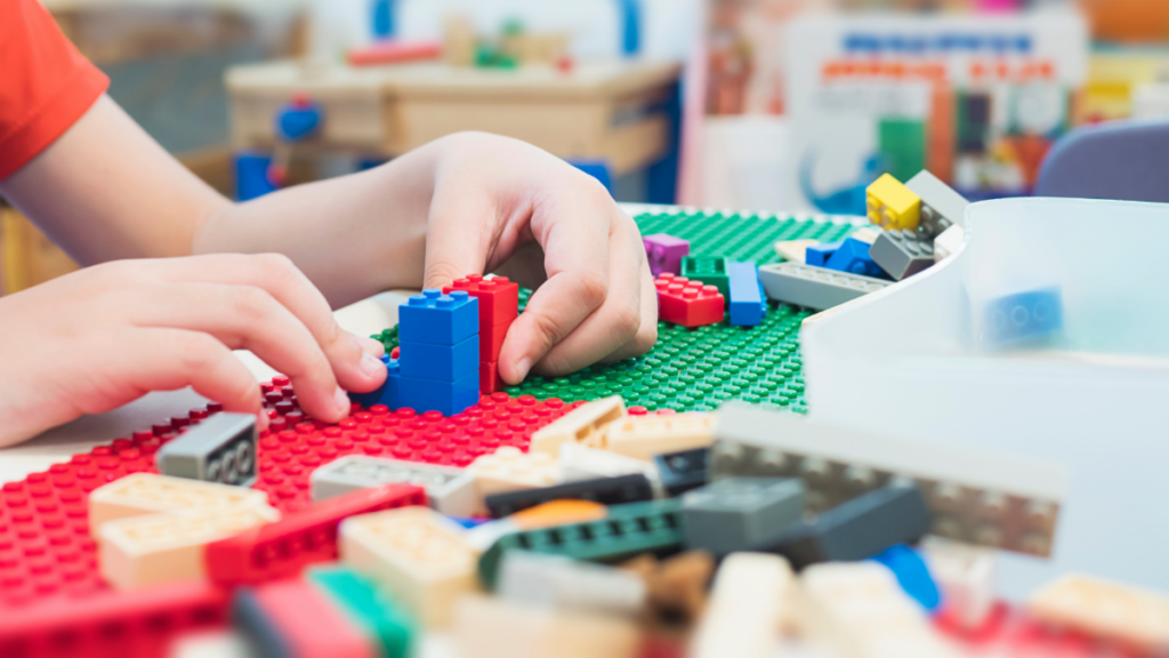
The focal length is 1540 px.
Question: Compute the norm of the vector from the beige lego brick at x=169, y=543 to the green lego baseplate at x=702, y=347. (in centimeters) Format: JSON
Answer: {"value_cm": 21.5}

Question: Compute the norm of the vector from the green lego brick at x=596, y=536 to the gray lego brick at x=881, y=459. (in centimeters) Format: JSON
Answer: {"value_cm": 5.6}

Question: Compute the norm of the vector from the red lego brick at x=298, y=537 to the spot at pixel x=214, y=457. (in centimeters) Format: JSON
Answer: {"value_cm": 4.3}

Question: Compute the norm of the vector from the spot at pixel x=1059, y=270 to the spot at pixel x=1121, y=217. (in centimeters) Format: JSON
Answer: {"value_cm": 2.0}

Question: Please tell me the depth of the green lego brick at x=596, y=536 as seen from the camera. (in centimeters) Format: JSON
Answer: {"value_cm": 26.1}

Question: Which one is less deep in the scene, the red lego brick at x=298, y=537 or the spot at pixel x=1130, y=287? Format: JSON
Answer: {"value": "red lego brick at x=298, y=537"}

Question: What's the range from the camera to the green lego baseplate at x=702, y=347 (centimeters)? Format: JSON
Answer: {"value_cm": 45.6}

